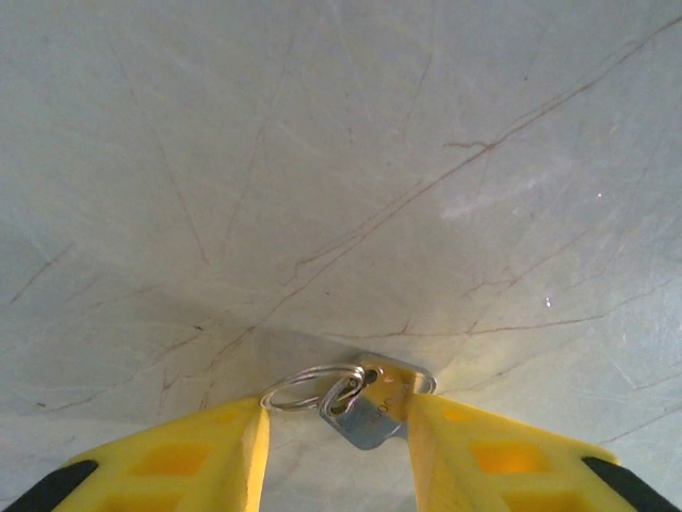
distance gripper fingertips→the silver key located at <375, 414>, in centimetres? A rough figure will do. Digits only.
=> 1
